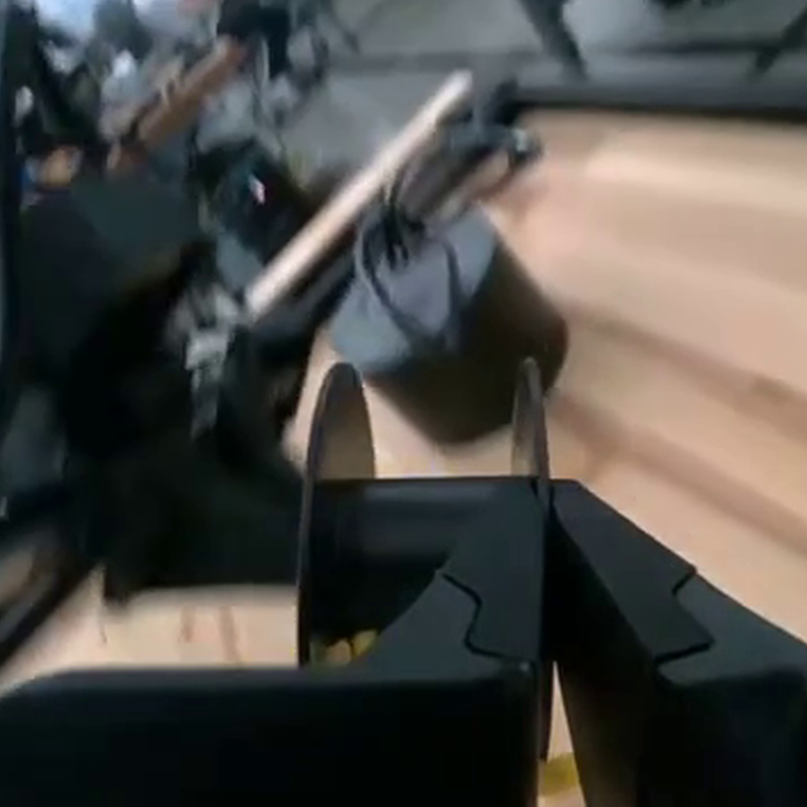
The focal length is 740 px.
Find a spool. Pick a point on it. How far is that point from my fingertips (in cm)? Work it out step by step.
Where the fingertips would meet: at (540, 517), depth ≈ 10.9 cm
Spool: at (488, 327), depth ≈ 34.9 cm
Forward = object depth - fingertip depth = 34.9 - 10.9 = 24.0 cm
Right of the fingertips ≈ -0.1 cm
Down from the fingertips ≈ -4.9 cm
Straight-line distance = √(forward² + right² + down²) = √(24.0² + (-0.1)² + (-4.9)²) = 24.5 cm
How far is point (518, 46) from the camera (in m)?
2.919
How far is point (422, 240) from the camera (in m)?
0.385
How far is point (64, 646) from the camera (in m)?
0.518
